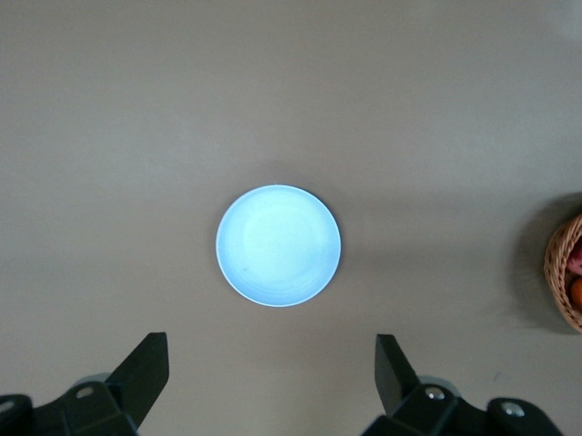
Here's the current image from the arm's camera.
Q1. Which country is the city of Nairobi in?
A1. Nairobi is in Kenya.

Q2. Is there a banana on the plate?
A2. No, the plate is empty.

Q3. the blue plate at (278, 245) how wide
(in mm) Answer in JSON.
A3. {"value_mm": 202}

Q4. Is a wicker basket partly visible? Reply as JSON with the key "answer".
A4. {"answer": "yes"}

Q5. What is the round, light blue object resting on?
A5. It is resting on a plain greyish surface.

